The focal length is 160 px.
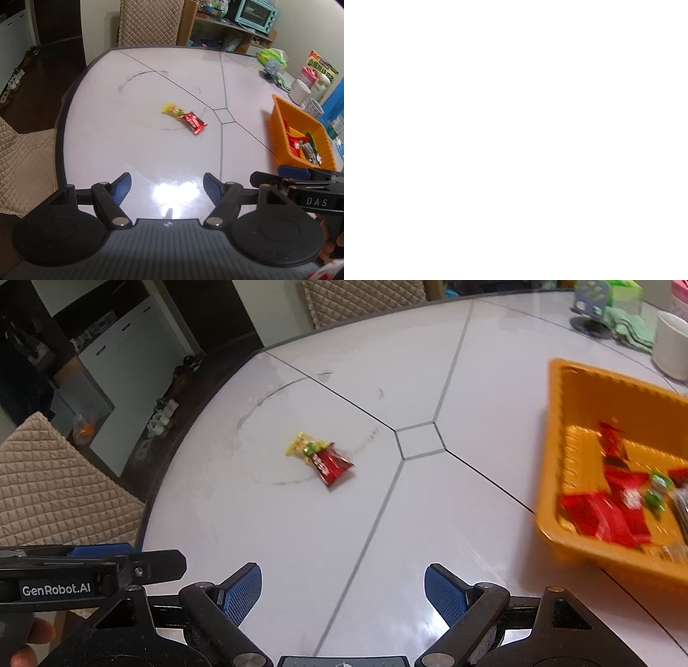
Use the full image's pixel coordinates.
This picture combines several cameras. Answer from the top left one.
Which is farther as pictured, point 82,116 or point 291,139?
point 291,139

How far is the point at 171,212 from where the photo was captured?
0.778 ft

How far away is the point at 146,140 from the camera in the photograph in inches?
12.10

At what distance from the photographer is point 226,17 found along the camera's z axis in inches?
40.79

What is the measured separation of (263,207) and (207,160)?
0.796 feet

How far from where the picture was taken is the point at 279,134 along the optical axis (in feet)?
1.085

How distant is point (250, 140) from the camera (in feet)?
1.158

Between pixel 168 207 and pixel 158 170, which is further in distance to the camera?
pixel 158 170

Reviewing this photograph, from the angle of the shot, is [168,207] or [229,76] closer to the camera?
[168,207]

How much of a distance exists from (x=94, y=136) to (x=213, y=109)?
28.4 cm

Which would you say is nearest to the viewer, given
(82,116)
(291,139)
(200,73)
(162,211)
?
(162,211)

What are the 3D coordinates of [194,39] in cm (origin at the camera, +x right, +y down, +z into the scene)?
(23.6, -86.7, 125.0)

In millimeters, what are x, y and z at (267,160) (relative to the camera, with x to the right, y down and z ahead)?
(236, 58, 327)

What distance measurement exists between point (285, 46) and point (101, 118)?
160.5 cm

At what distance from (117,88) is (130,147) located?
0.578 ft

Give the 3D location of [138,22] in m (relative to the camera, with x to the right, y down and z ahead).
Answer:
(-0.200, -0.782, 0.892)

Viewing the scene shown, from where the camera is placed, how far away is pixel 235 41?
1169 millimetres

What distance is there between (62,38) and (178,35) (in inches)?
87.46

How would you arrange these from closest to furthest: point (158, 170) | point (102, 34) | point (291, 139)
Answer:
point (158, 170) → point (291, 139) → point (102, 34)

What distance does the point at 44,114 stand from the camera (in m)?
1.123

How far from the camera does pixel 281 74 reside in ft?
2.054

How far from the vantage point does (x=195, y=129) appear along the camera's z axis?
1.084ft

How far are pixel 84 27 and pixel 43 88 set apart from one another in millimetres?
839
